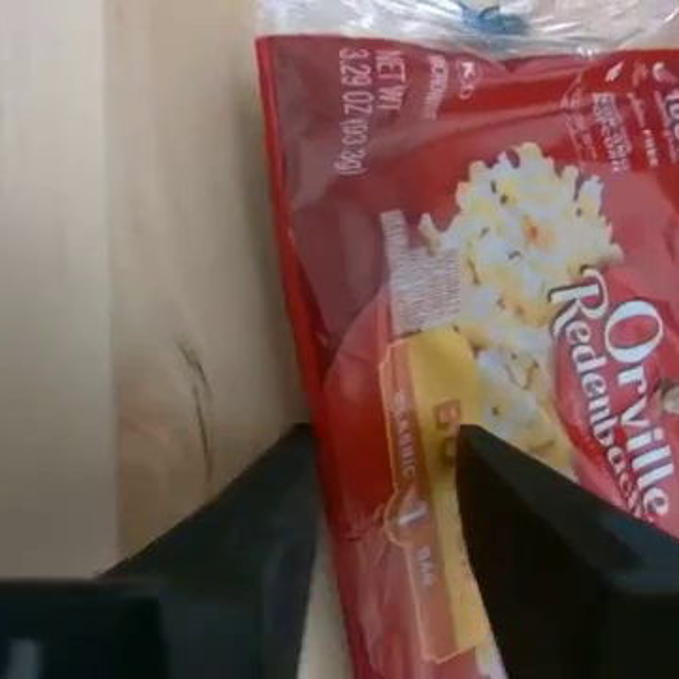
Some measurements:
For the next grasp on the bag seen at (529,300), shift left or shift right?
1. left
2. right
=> 2
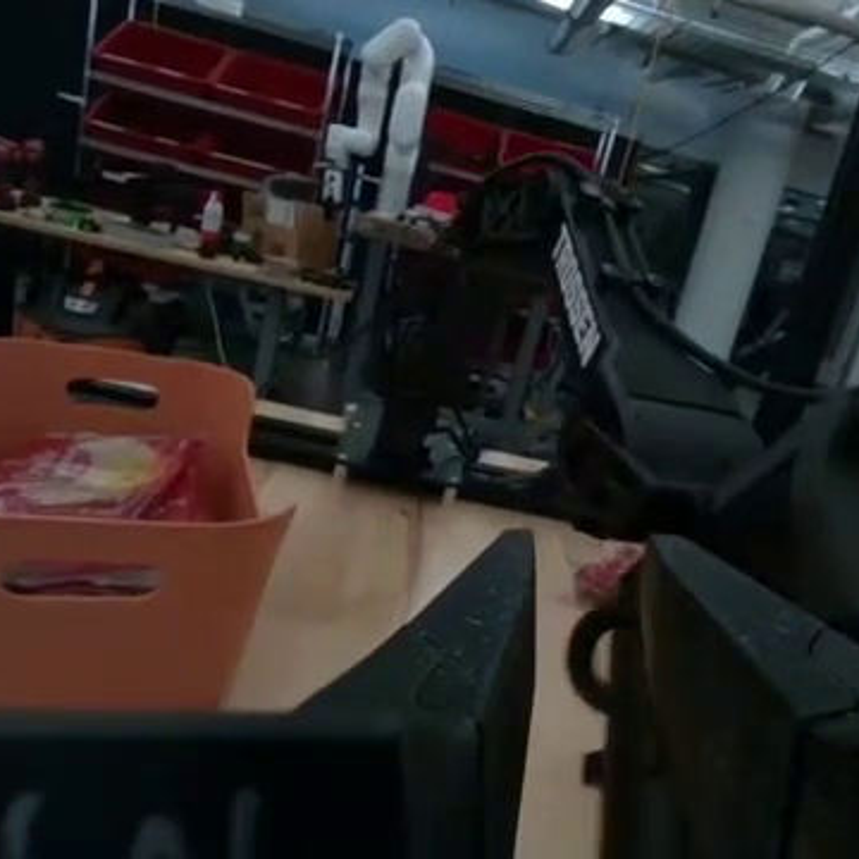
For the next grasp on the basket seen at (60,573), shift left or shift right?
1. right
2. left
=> 2
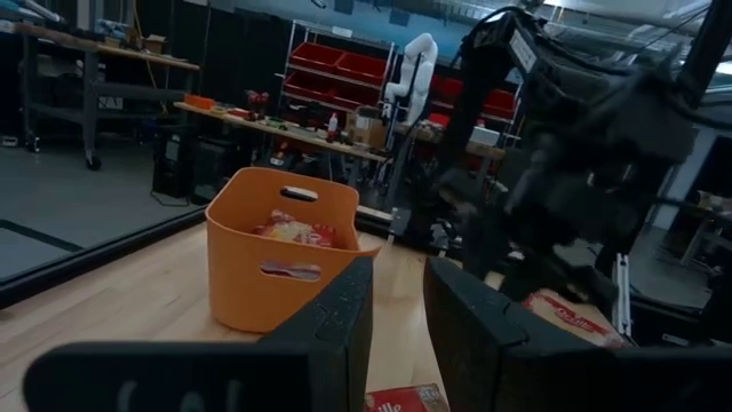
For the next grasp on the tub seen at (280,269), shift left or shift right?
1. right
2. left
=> 2
